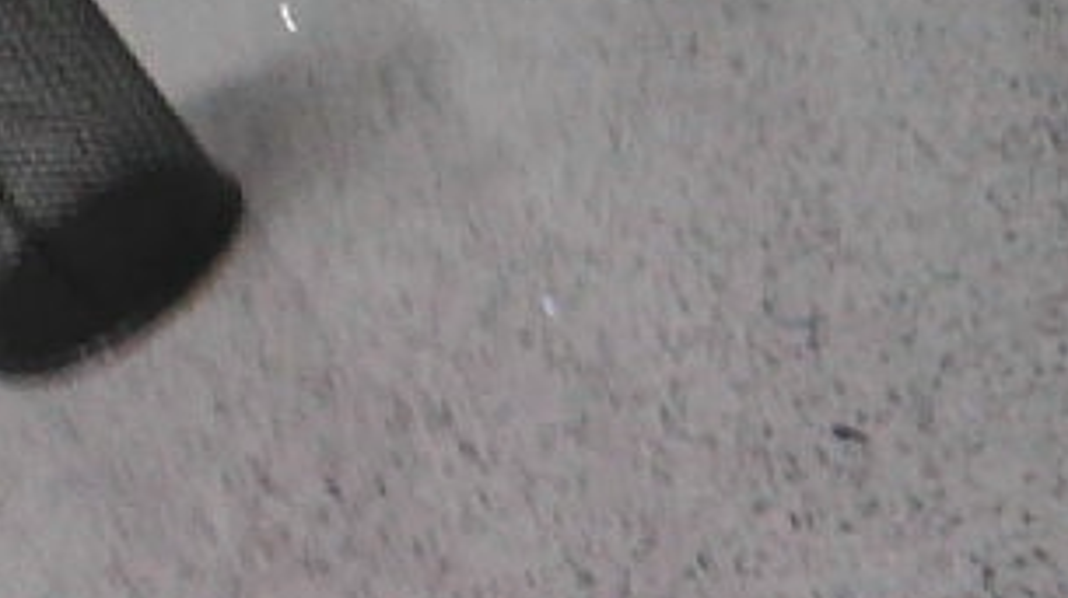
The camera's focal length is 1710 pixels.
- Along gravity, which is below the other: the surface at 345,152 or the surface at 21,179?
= surface at 345,152
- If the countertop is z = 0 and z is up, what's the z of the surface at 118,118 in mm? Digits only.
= 43
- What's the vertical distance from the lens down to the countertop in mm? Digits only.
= 210
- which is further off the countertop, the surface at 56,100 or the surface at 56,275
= surface at 56,100
